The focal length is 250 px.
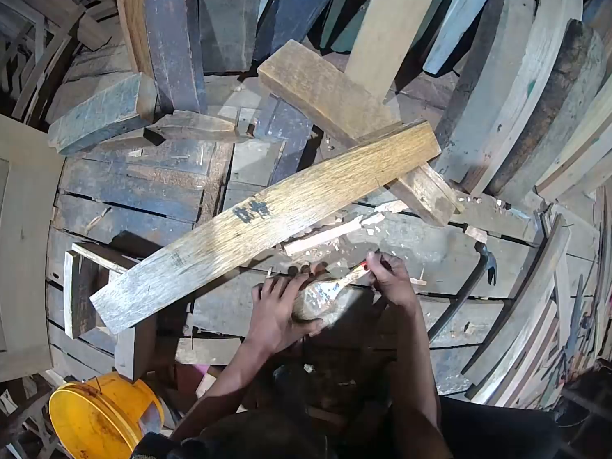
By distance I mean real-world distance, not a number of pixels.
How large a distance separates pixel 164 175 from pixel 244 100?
258 millimetres

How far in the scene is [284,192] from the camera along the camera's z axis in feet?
1.269

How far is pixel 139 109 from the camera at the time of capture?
0.384 meters

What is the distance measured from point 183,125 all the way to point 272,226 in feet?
0.989

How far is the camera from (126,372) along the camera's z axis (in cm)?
36.7

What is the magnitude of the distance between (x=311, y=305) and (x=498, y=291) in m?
0.591

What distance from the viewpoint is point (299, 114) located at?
482 millimetres

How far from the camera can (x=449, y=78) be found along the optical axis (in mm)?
563

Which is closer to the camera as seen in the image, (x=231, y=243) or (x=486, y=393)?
(x=231, y=243)

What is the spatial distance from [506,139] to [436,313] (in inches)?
18.04

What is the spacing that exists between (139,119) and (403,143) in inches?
20.89

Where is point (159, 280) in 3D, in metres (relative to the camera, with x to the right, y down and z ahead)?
(-0.235, 0.082, 0.352)

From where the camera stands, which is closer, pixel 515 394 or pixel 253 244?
pixel 253 244

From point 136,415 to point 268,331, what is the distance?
381 millimetres

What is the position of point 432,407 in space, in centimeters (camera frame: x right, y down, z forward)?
(20.9, 29.2, 30.1)

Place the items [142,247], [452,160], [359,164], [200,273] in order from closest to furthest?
[200,273]
[359,164]
[452,160]
[142,247]

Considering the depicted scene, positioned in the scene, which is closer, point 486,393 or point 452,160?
point 452,160

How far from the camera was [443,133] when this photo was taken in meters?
0.463

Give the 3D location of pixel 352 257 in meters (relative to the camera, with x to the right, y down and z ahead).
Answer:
(0.104, 0.061, 0.554)

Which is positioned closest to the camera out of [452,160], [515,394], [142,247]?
[452,160]

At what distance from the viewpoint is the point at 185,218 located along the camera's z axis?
1.698 ft

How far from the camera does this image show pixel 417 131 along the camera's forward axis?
42.9 centimetres

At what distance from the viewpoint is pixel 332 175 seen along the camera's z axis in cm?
40.2
